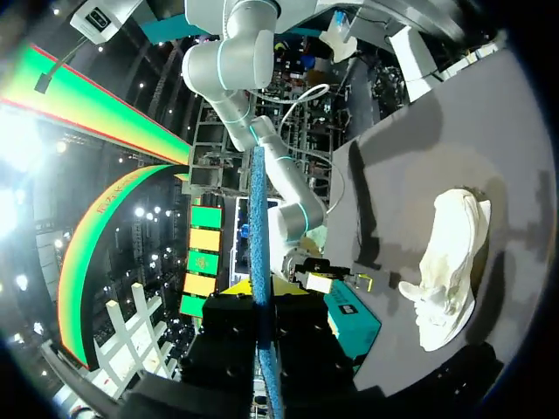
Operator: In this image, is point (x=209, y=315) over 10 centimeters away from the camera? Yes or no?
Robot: No.
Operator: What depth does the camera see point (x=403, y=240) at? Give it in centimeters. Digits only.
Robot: 37.9
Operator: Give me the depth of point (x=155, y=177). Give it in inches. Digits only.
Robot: 186.9
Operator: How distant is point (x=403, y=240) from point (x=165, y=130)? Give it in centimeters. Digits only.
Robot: 592.6
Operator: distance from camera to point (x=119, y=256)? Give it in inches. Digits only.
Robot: 152.8
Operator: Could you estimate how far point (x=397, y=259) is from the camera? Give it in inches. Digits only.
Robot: 15.4
